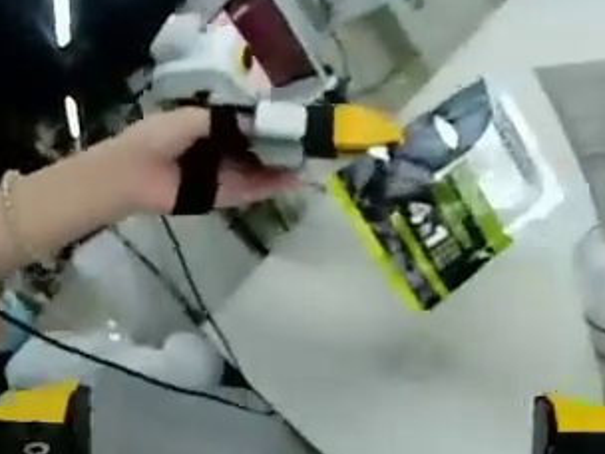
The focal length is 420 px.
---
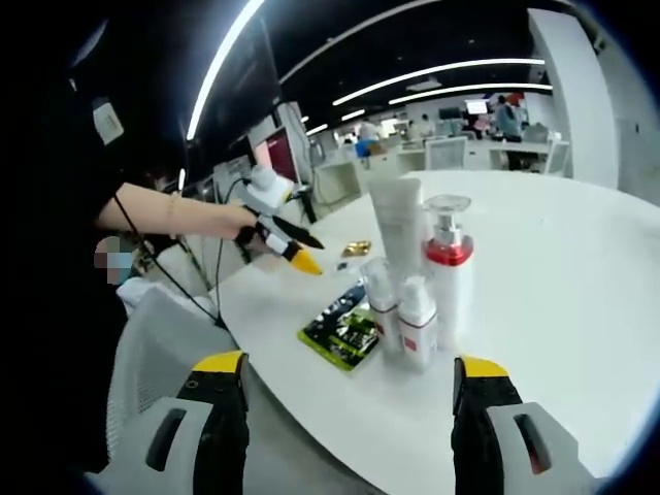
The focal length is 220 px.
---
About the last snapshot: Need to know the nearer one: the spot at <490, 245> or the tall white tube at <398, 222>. the tall white tube at <398, 222>
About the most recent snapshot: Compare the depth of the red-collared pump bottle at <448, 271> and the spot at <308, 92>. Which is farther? the spot at <308, 92>
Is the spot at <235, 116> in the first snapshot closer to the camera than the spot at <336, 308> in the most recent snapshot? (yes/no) yes
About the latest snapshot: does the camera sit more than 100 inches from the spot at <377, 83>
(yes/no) yes
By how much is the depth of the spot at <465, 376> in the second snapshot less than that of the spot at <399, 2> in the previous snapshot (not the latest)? 99.5 inches
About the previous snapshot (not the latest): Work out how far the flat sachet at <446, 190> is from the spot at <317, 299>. about 9.7 inches
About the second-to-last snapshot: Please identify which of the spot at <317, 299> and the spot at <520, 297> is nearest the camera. the spot at <520, 297>
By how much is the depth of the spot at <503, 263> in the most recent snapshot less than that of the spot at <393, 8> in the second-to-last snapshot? 94.8 inches
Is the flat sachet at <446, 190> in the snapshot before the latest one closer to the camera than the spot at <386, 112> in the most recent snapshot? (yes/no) yes
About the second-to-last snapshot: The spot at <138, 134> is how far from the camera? about 10.9 inches
